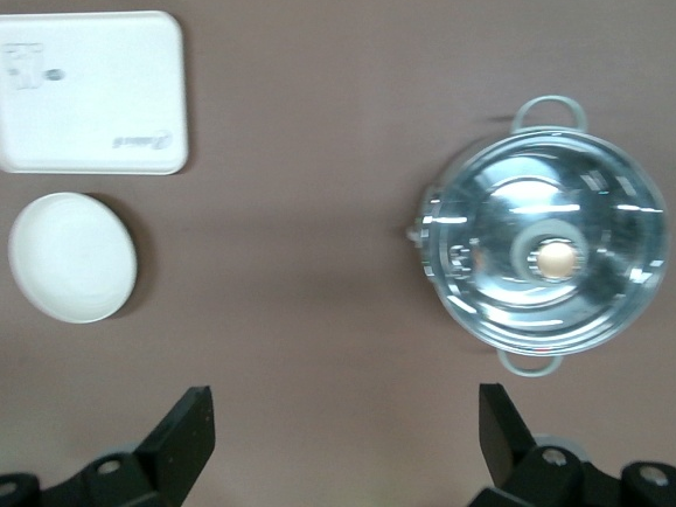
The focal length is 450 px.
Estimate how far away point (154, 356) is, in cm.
70.8
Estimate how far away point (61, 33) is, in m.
0.638
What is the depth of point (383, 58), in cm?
58.6
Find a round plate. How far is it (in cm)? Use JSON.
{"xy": [71, 252], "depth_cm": 69.4}
